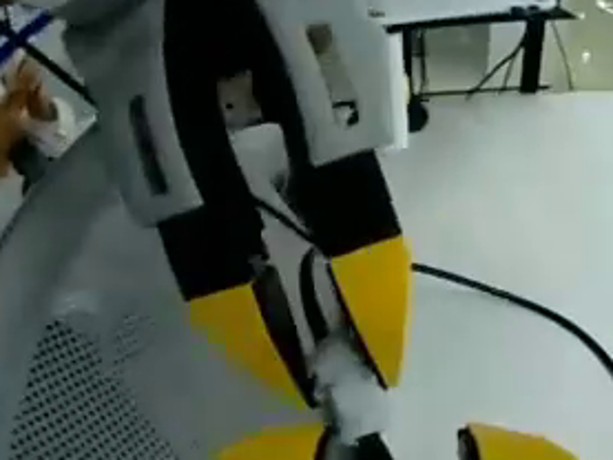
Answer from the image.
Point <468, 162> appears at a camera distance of 0.502 meters.
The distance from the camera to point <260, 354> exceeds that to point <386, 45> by 0.021 meters.
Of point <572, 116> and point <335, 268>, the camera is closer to point <335, 268>.
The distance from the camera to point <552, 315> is 0.341 meters.
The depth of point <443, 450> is 0.284 meters.
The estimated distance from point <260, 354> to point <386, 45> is 0.088 meters.
